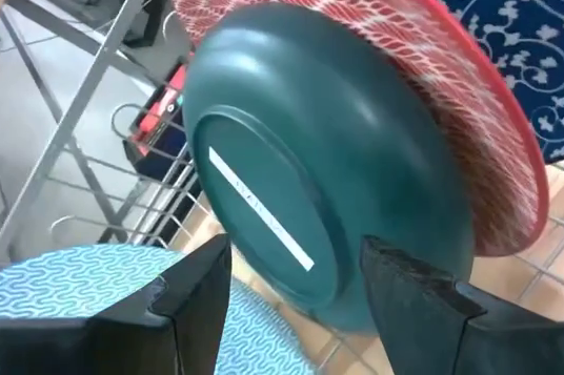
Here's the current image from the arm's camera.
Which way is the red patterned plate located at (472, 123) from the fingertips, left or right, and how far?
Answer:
right: 5.5 cm
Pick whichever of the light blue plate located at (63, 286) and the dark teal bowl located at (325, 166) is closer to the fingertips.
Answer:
the dark teal bowl
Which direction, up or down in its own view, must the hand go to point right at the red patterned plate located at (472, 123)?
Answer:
up
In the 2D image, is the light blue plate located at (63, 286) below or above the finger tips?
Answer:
below
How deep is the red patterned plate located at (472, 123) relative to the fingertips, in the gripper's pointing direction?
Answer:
about 1.1 cm
